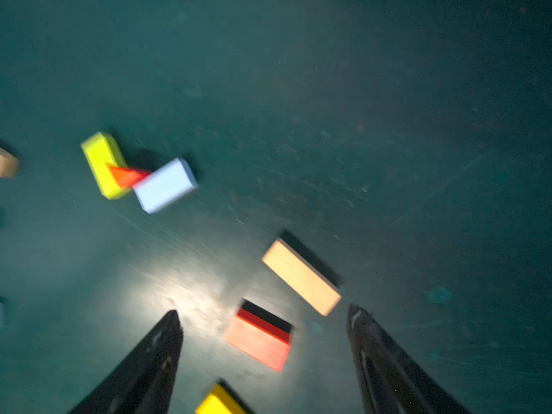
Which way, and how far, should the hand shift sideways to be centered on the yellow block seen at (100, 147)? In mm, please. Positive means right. -185
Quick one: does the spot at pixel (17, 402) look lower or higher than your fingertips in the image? lower
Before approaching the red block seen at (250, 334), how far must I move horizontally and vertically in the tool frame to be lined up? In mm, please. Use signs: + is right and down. [-14, 130]
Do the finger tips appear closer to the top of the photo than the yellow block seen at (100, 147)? no
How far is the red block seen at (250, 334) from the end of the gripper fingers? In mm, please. 160
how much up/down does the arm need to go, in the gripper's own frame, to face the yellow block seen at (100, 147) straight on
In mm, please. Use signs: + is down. -22
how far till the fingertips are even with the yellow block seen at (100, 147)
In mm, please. 197
